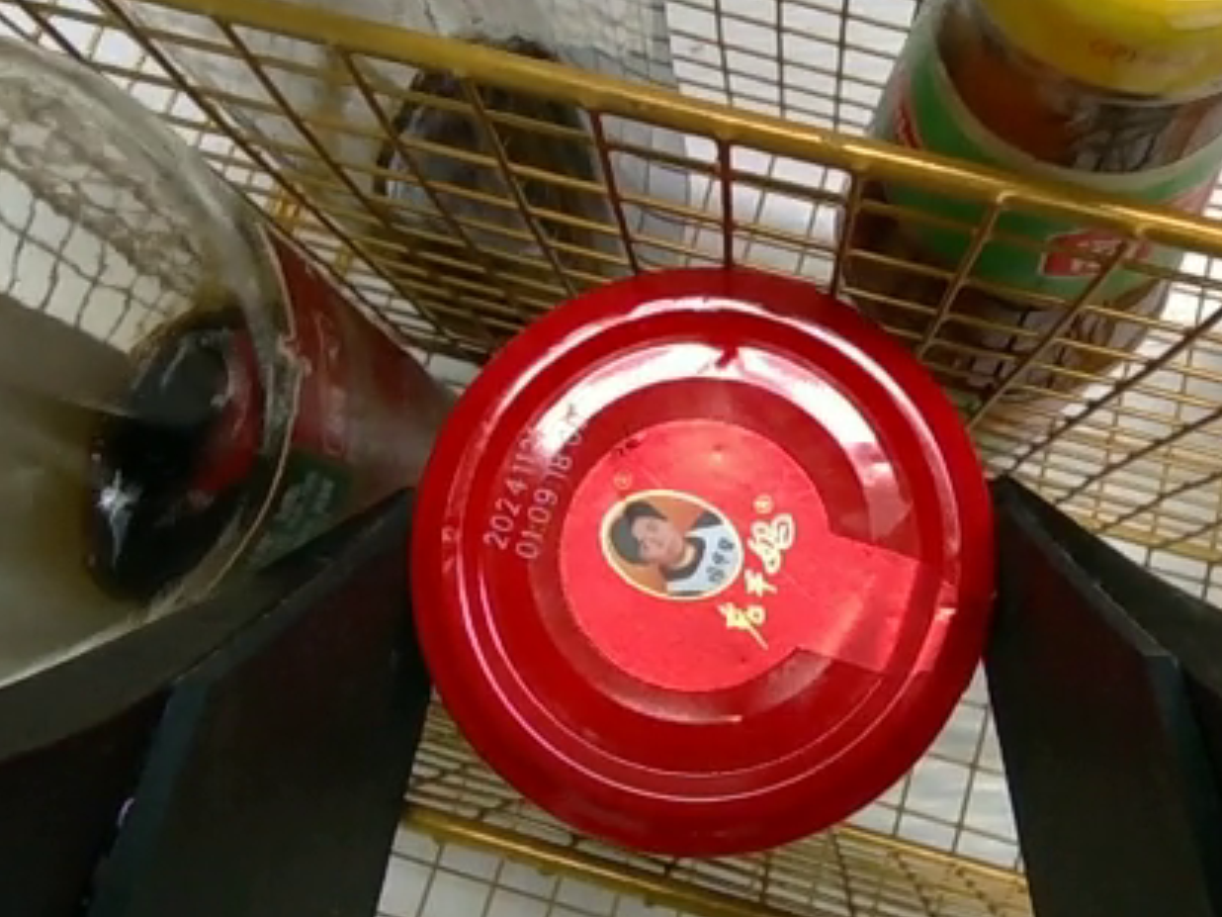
> For the red-lidded dark jar @ (707, 532), is its width over 1 in? Format: JSON
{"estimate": true}
> Distance of the red-lidded dark jar @ (707, 532) from the lens (inches)? Format: JSON
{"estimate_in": 5.0}
